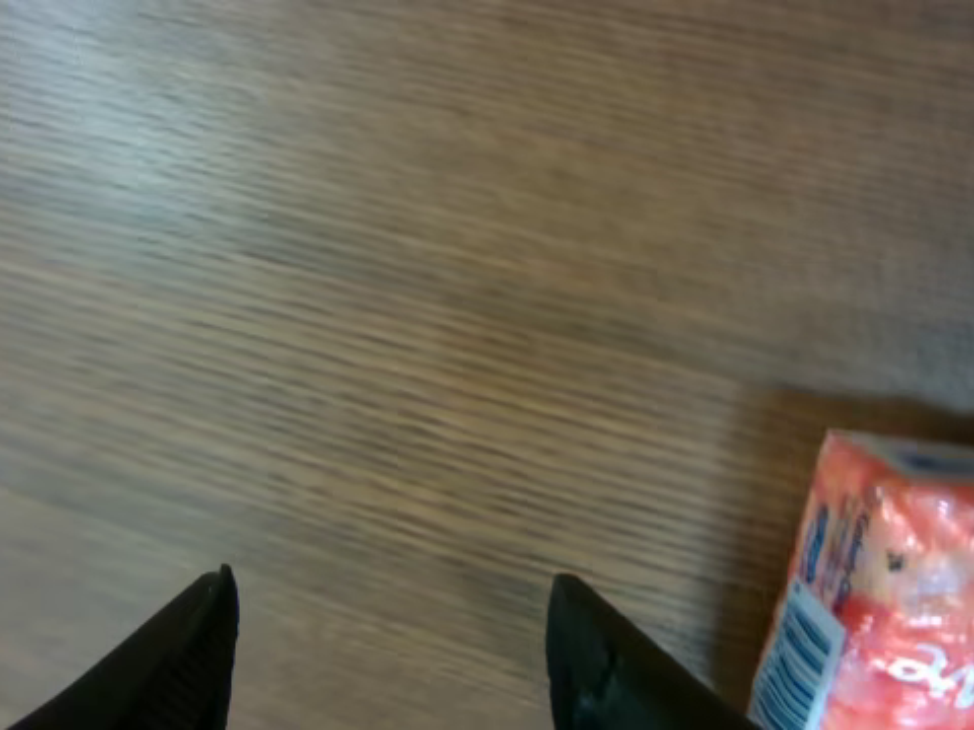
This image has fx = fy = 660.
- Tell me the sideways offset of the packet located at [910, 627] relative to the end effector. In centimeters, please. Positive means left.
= -7.7
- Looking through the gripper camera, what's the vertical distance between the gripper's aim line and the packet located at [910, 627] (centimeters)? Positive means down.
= 0.4
